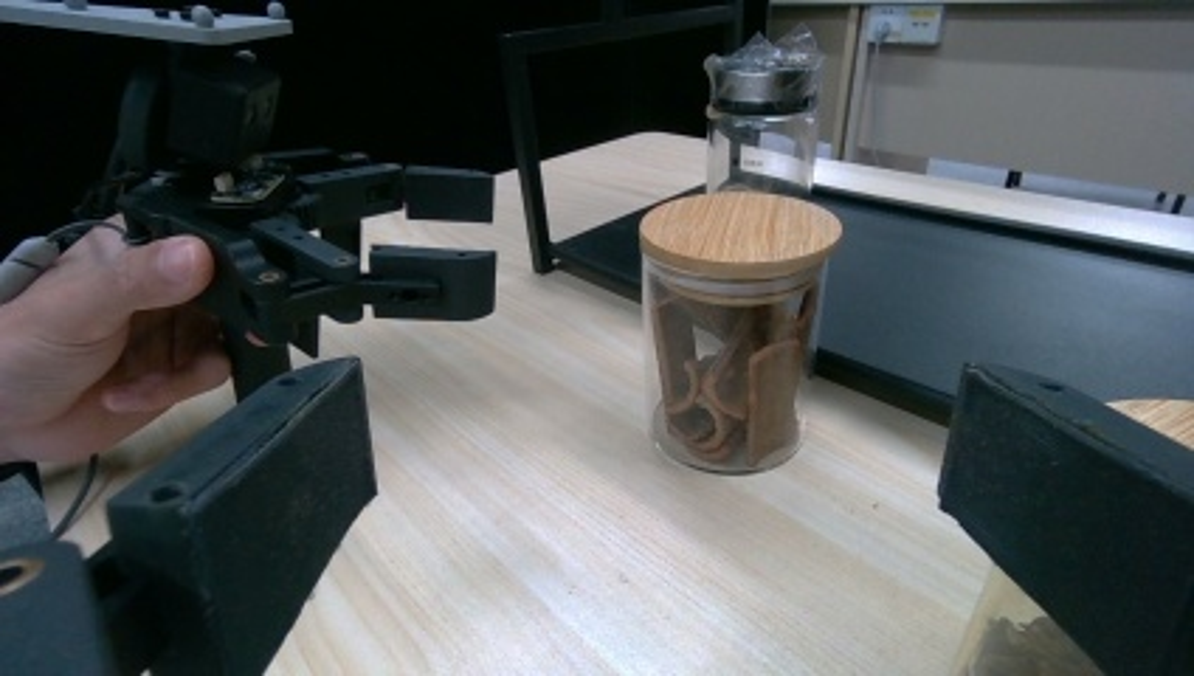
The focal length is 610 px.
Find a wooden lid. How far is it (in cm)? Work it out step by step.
Position in the image: (722, 235)
Edge pixels: (640, 235), (840, 235)
Apparent size = 840 - 640 = 200 px
Physical size ~ 6.4 cm
Distance from the camera = focal length * physical size / apparent size = 610 * 6.4 / 200 = 19.5 cm
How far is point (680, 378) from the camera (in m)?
0.22
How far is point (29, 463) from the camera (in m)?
0.23
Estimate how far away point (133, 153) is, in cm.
19.9
